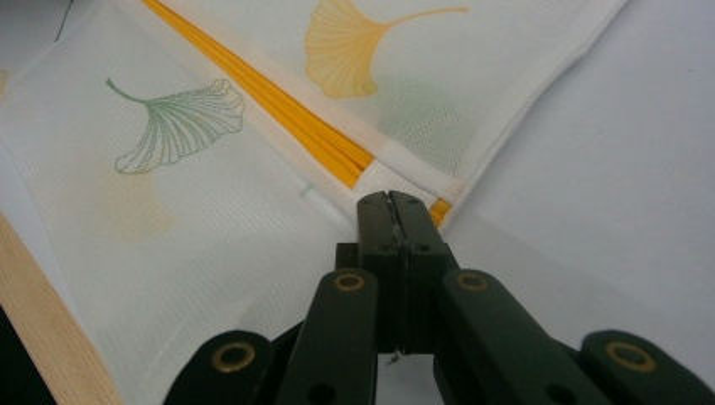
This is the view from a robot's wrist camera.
Question: Which one is less deep in the scene, the surface at x=417, y=201 or the surface at x=306, y=48? Tell me briefly.
Answer: The surface at x=417, y=201 is closer.

Question: In this picture, how far from the camera is the surface at x=575, y=118? Tell me briefly.
Answer: That's 11.2 cm.

Question: Need the closer of the surface at x=61, y=135 and the surface at x=513, y=46 to the camera. Tell me briefly.
Answer: The nearer one is the surface at x=513, y=46.

Question: For the surface at x=589, y=129 and the surface at x=228, y=154, whose distance to the camera is larger? Tell me briefly.
Answer: Farther: the surface at x=228, y=154

